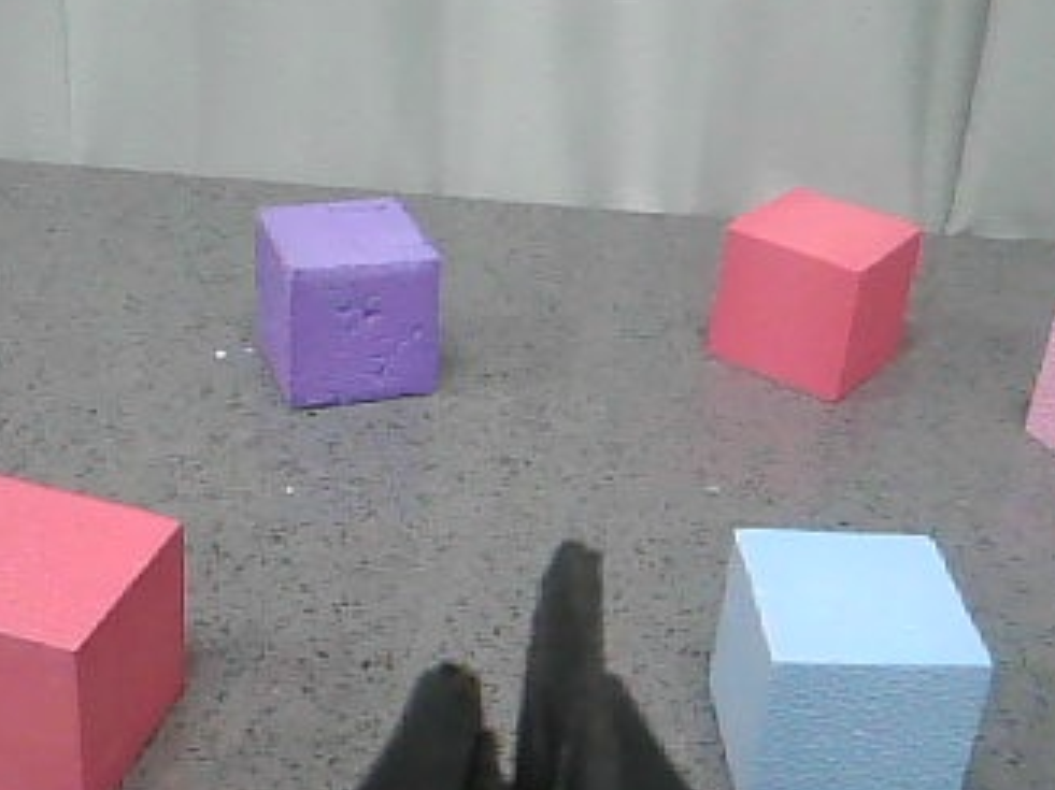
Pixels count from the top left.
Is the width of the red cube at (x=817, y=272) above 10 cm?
no
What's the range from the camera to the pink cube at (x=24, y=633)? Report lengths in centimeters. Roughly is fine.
Looks like 39 cm.
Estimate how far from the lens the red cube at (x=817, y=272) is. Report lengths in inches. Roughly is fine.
Close to 25 in.
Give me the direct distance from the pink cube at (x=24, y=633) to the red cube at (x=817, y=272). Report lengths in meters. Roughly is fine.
Looks like 0.35 m.
